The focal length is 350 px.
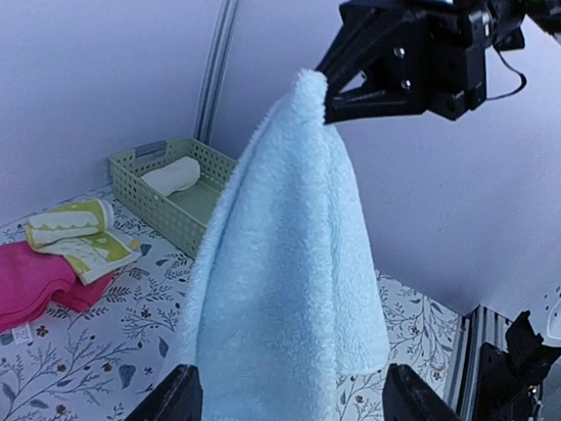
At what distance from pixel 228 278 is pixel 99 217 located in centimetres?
36.0

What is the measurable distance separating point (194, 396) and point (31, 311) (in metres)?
0.382

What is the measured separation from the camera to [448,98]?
0.594ft

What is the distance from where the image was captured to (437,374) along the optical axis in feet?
1.482

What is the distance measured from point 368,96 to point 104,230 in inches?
17.14

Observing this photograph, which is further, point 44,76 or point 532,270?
point 532,270

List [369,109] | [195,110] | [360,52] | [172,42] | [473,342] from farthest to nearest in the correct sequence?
1. [195,110]
2. [172,42]
3. [473,342]
4. [369,109]
5. [360,52]

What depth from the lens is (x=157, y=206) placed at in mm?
536

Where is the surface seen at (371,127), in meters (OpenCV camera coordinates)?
(0.170, -0.156, 0.626)

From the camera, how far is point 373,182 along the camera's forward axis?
66.2 centimetres

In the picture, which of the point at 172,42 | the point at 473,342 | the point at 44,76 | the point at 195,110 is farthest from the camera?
the point at 195,110

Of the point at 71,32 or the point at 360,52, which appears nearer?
the point at 360,52

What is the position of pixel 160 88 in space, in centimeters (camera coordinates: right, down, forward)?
(-24.3, -24.5, 64.7)

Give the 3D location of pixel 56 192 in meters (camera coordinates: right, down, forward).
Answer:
(-0.403, -0.031, 0.539)

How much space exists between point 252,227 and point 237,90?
633 millimetres

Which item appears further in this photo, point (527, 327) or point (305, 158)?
point (527, 327)

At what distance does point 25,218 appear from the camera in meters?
0.491

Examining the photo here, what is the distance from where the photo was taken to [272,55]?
67.3cm

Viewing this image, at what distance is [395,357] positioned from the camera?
0.469 m

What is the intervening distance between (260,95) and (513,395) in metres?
0.733

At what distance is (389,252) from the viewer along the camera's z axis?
2.278 ft

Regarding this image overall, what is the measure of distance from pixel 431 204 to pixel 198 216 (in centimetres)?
43.8

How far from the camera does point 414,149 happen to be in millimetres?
599
